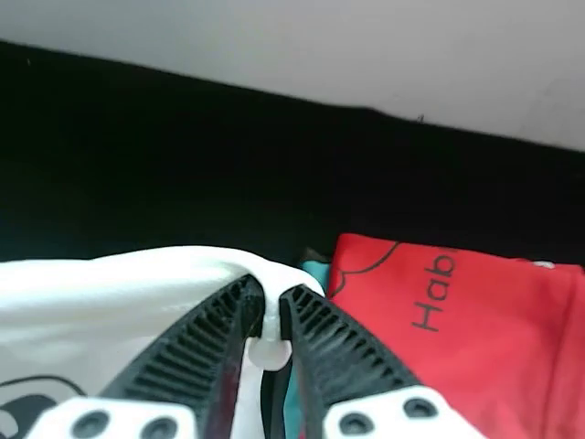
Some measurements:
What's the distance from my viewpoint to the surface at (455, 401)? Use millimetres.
about 229 millimetres
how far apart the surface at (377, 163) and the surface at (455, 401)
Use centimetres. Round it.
about 19 centimetres
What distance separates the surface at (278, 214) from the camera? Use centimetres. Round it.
about 32 centimetres
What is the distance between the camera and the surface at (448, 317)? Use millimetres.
about 255 millimetres
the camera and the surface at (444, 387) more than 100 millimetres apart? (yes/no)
yes
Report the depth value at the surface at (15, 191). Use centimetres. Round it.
about 31 centimetres
